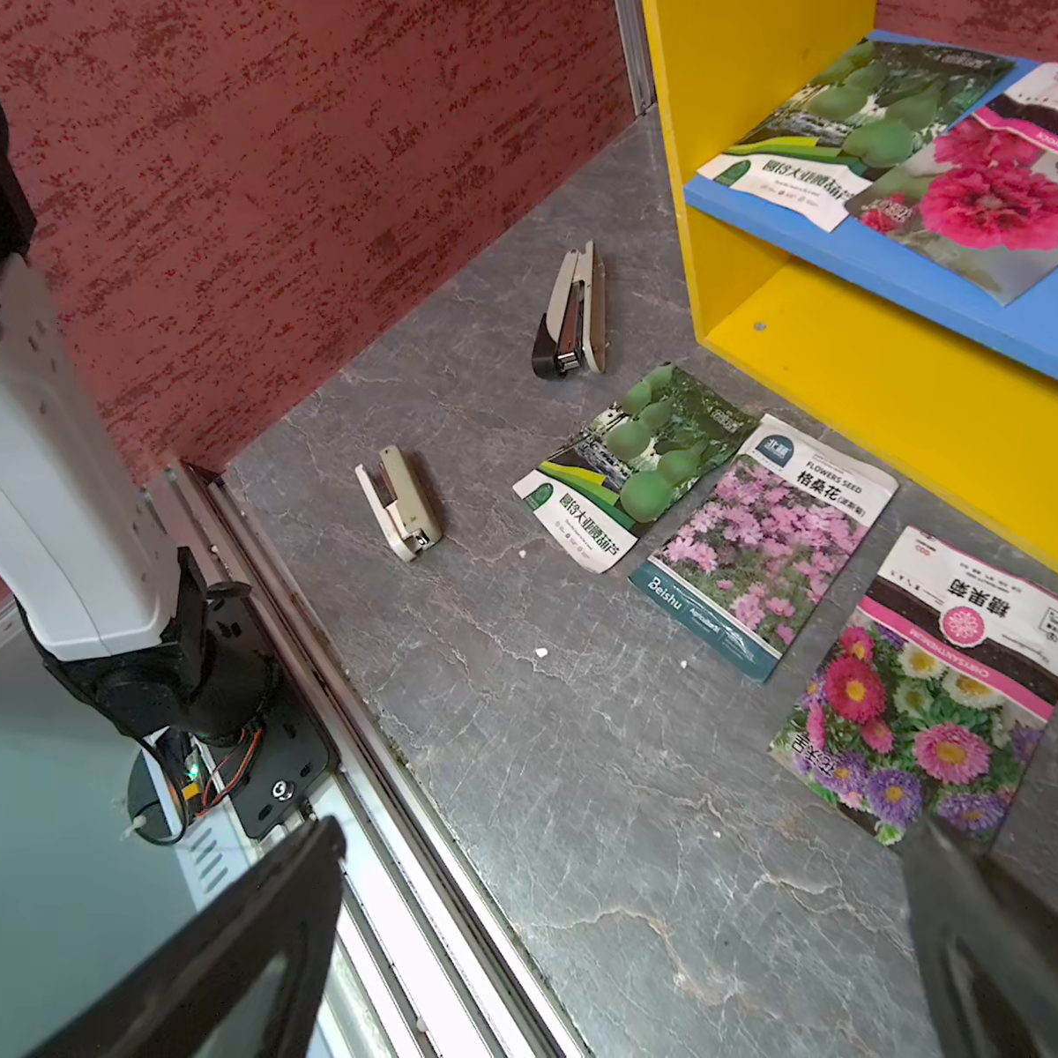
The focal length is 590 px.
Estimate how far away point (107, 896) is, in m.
0.409
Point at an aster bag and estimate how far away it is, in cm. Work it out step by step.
Pixel: (913, 729)
Opposite edges: (864, 825), (1002, 572)
Size in the image = √((1002 − 864)² + (825 − 572)²) = 288 px
Physical size ≈ 16.8 cm
Depth = focal length × physical size / size in the image = 590 × 16.8 / 288 = 34.4 cm
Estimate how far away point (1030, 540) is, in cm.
37.0
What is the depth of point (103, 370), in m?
0.552
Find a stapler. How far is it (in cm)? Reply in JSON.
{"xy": [572, 324], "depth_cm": 54.8}
